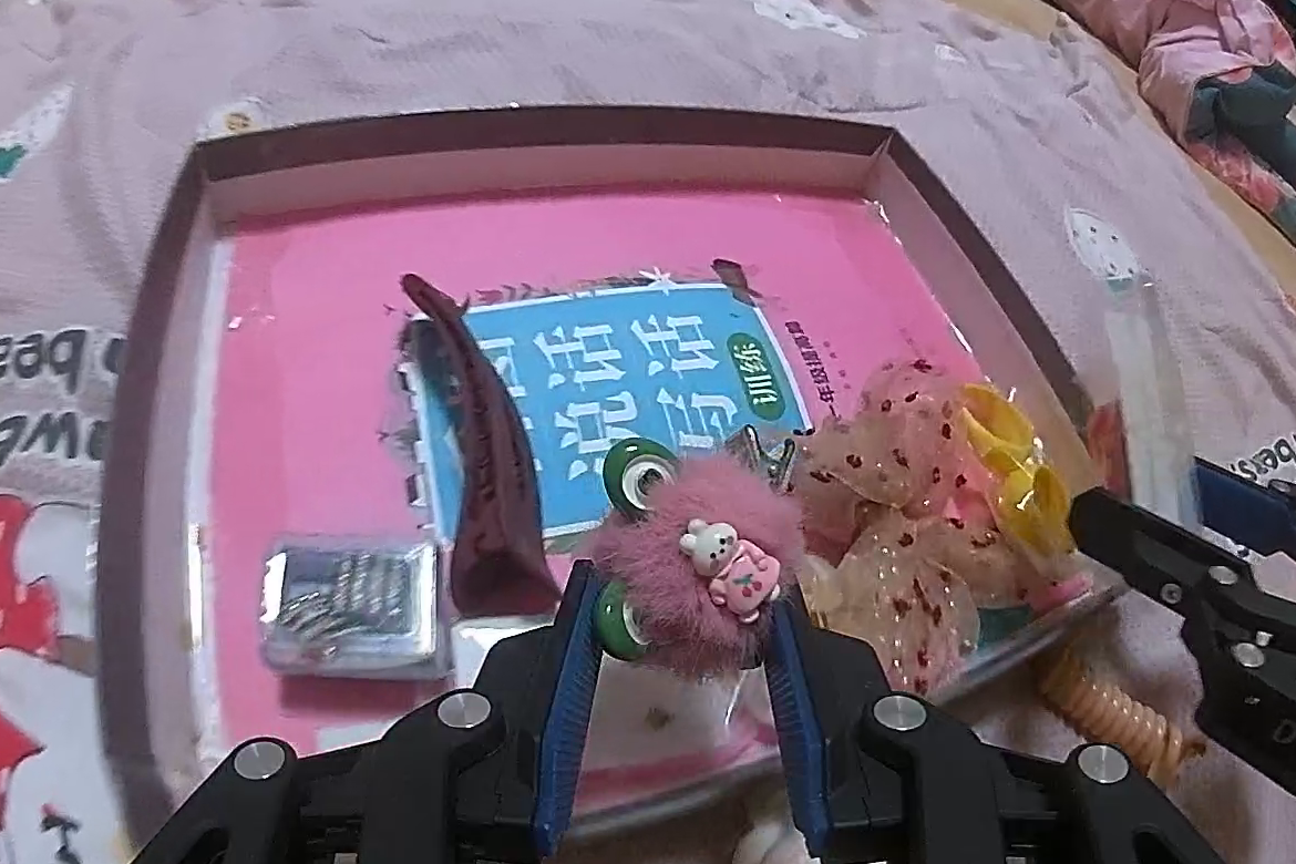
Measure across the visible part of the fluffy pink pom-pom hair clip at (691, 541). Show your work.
Actual size ≈ 3.6 cm
Edges: (685, 459), (702, 677)
Size in pixels = sqrt((702 - 685)^2 + (677 - 459)^2) = 219 px
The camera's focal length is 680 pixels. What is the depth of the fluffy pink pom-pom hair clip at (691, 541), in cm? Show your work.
Distance from the camera = focal length * actual size / size in pixels = 680 * 3.6 / 219 = 11.2 cm
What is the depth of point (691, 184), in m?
0.28
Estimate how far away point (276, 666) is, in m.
0.13
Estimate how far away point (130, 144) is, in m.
0.21
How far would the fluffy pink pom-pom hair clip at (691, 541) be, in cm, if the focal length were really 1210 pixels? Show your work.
Distance from the camera = focal length * actual size / size in pixels = 1210 * 3.6 / 219 = 19.9 cm
